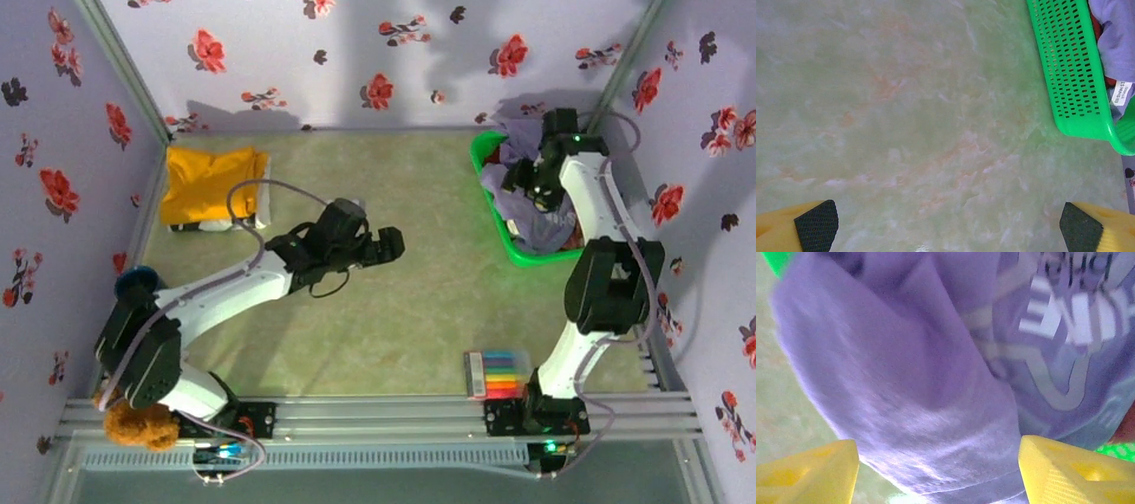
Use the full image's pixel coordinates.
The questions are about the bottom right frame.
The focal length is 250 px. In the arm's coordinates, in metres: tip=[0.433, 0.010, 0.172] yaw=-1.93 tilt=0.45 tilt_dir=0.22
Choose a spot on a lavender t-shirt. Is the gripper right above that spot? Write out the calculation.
Lavender t-shirt: at (920, 365)
Where the gripper would land: (950, 427)
Gap right in the image ≈ -0.013 m
Gap up in the image ≈ 0.029 m
Image right, in the arm's axes = (cos(yaw), sin(yaw)) = (cos(-1.93), sin(-1.93)) = (-0.352, -0.936)
Image up, in the arm's axes = (-sin(yaw), cos(yaw)) = (0.936, -0.352)
Move = gap right * image right + gap up * image up = -0.013 * (-0.352, -0.936) + 0.029 * (0.936, -0.352) = (0.032, 0.002) m
New position = tip + move = (0.433, 0.010) + (0.032, 0.002) = (0.465, 0.012) m
Distance to move = sqrt(0.032^2 + 0.002^2) = 0.032 m
Lined up (within 0.02 m)? 0.032 >= 0.02, so no
